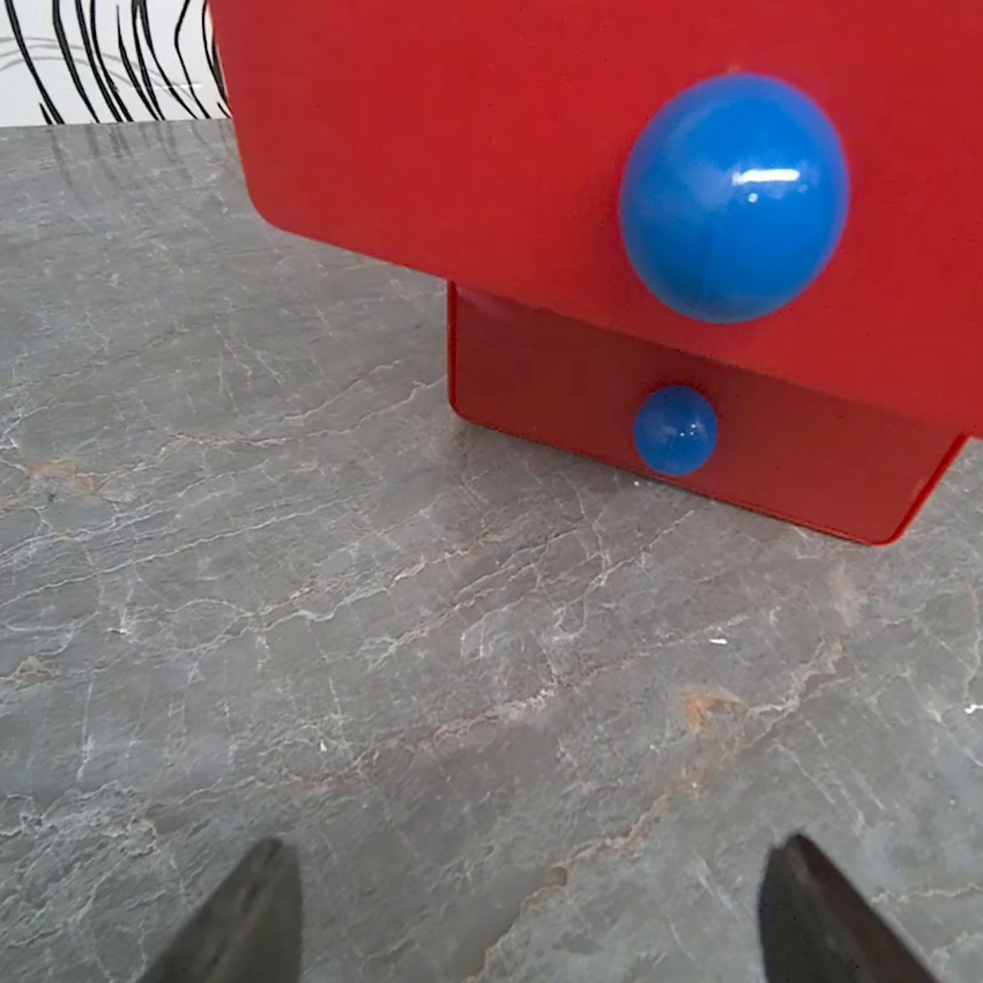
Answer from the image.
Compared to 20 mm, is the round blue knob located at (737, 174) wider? yes
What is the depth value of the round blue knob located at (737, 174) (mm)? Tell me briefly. Roughly 96 mm.
